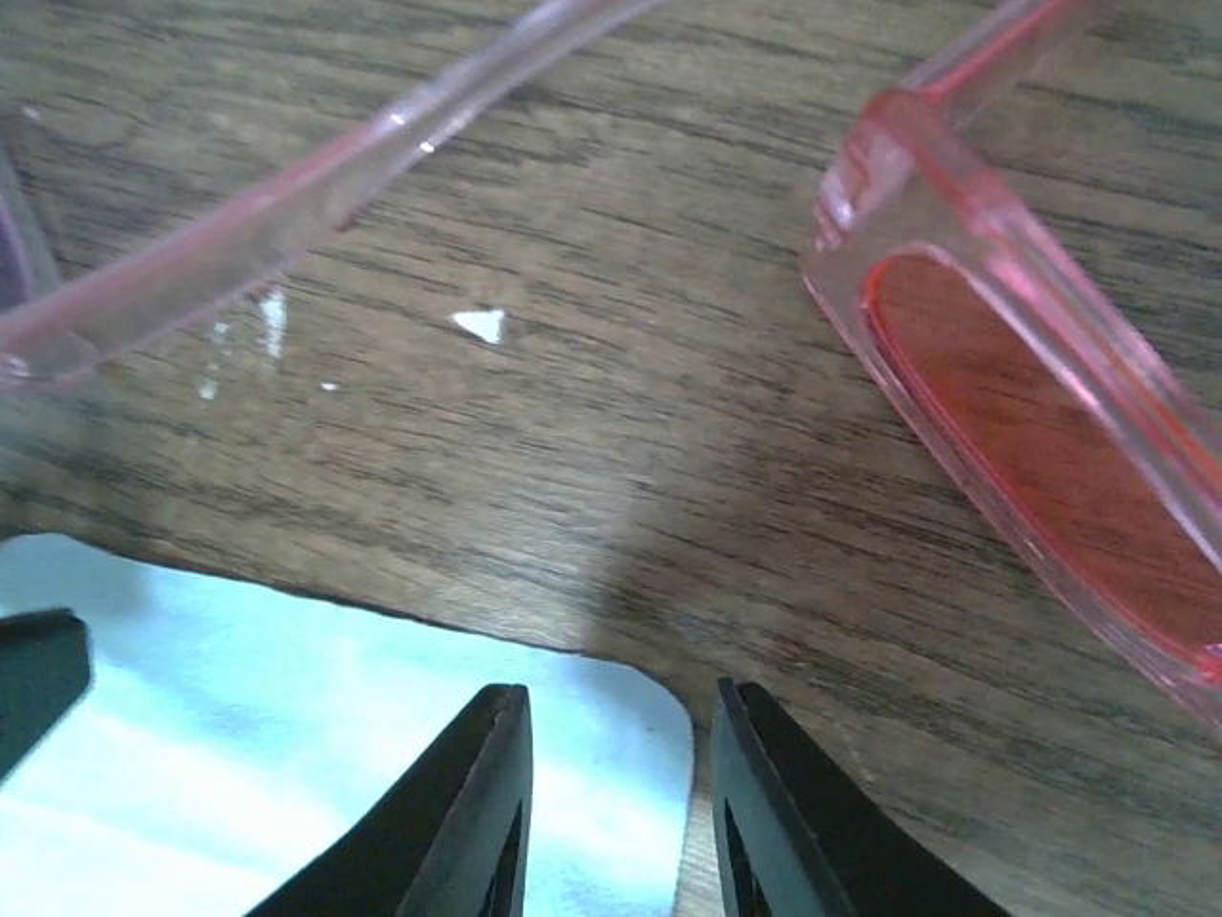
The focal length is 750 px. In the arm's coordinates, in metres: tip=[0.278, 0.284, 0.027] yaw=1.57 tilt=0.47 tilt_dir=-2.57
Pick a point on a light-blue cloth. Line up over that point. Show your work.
Light-blue cloth: pixel (249, 717)
Going straight down, the gripper lands at: (644, 690)
Error right in the picture ≈ -0.070 m
Error up in the picture ≈ -0.011 m
Picture right, in the arm's axes = (cos(yaw), sin(yaw)) = (cos(1.57), sin(1.57)) = (0.001, 1.000)
Picture up, in the arm's axes = (-sin(yaw), cos(yaw)) = (-1.000, 0.001)
Move = error right × picture right + error up × picture up = -0.070 × (0.001, 1.000) + (-0.011) × (-1.000, 0.001) = (0.011, -0.070) m
New position = tip + move = (0.278, 0.284) + (0.011, -0.070) = (0.289, 0.214) m
Distance to move = √(0.011² + (-0.070)²) = 0.071 m
Lined up before the move (within 0.02 m)? 0.071 ≥ 0.02, so no
